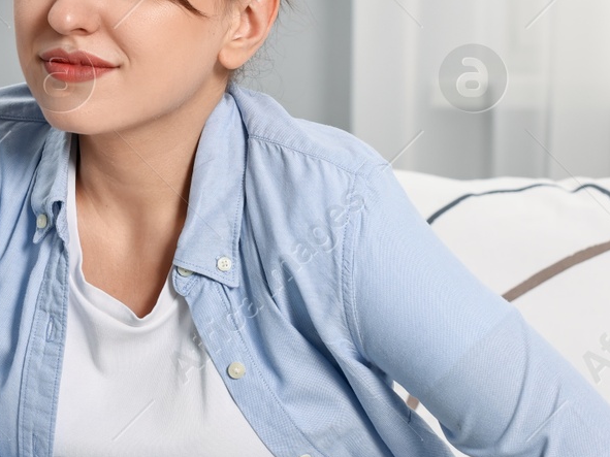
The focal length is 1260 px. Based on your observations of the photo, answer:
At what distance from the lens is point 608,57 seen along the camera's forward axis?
2023 millimetres

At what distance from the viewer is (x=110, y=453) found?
2.95 feet

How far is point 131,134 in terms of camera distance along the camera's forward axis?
3.08 feet

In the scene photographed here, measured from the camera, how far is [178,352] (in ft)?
3.00

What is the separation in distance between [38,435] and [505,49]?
1381mm

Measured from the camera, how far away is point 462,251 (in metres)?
1.28

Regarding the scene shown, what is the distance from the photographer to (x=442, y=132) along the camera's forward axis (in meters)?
2.18

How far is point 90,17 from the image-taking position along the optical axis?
0.86 meters

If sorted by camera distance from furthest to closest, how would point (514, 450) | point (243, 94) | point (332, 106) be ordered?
1. point (332, 106)
2. point (243, 94)
3. point (514, 450)

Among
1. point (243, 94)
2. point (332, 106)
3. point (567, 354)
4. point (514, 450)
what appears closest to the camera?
point (514, 450)

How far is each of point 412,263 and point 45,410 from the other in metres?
0.29

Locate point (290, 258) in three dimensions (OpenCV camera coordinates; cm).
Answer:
(-1, 2, 90)

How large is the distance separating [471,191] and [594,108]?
2.54ft

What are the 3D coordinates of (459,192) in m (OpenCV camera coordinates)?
(0.16, -0.04, 1.34)

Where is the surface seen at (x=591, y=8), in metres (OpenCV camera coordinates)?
(0.46, -0.35, 2.03)

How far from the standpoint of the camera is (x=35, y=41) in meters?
0.89

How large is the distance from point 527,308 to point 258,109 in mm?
400

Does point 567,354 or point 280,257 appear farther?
point 567,354

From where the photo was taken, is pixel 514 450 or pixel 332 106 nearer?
pixel 514 450

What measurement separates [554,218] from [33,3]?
2.05 ft

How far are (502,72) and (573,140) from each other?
17cm

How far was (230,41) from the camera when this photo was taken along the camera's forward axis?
0.94 metres
